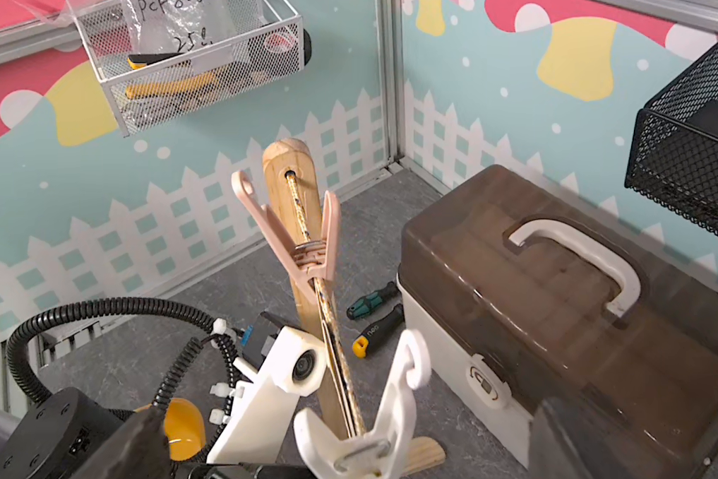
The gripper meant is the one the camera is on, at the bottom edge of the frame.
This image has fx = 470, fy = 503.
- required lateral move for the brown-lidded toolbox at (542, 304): right
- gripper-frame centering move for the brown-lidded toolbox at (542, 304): right: 18.8cm / down: 21.4cm
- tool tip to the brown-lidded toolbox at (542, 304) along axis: 29.0cm
